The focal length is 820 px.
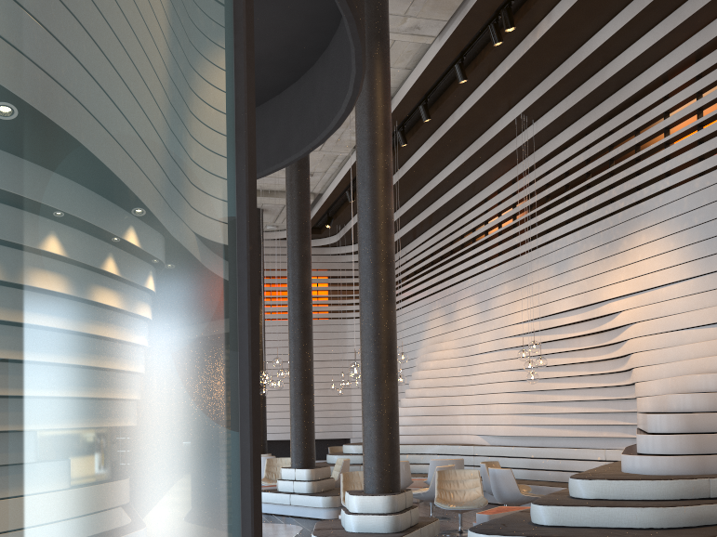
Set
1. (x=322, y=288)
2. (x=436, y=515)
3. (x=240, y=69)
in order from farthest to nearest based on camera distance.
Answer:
(x=322, y=288)
(x=436, y=515)
(x=240, y=69)

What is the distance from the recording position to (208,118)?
136 cm

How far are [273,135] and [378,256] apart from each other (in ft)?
16.5

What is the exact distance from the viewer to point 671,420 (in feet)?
23.1

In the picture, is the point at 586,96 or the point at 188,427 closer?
the point at 188,427

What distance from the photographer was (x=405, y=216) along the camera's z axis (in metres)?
17.3

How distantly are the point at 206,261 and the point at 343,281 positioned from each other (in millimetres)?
19749

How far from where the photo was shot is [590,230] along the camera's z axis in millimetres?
10869

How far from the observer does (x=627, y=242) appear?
394 inches

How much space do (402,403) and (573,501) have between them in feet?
31.8

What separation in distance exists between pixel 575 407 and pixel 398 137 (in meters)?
5.04

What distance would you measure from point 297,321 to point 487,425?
4.40 meters

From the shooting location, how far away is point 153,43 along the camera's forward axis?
4.22 feet

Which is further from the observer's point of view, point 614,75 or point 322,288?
point 322,288

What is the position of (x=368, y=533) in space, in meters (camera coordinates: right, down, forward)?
(0.09, 2.52, 7.58)

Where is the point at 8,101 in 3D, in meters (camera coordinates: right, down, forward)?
(-0.45, -0.21, 1.10)

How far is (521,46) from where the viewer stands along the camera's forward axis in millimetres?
10239

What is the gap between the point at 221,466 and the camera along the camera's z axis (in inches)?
50.2

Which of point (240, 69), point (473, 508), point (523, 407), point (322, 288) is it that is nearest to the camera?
point (240, 69)

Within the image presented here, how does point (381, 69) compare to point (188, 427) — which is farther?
point (381, 69)

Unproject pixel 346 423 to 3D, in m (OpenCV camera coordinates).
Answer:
(-0.31, 3.88, 20.35)

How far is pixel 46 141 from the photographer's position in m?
1.13

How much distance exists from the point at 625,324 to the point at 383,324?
3.57m
